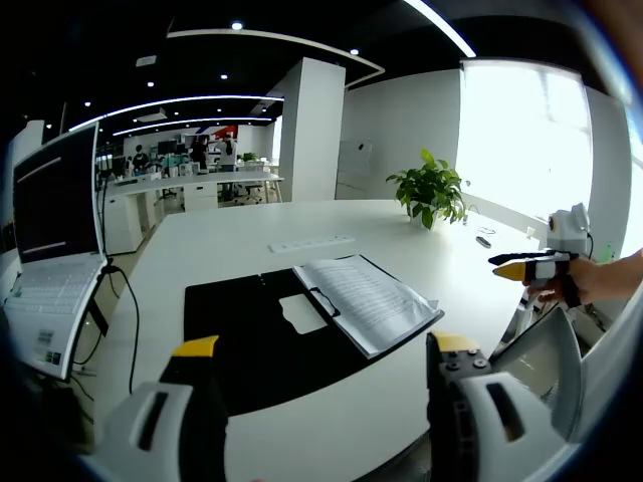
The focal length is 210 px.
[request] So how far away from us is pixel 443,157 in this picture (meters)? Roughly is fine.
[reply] 2.26 meters.
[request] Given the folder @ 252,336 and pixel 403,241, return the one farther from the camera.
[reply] Pixel 403,241.
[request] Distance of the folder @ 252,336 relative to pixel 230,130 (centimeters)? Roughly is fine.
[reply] 741 centimeters.
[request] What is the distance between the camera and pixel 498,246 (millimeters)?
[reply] 827 millimeters.
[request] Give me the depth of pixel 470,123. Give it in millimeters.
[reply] 1802 millimeters.
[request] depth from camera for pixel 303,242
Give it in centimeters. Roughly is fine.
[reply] 70 centimeters.
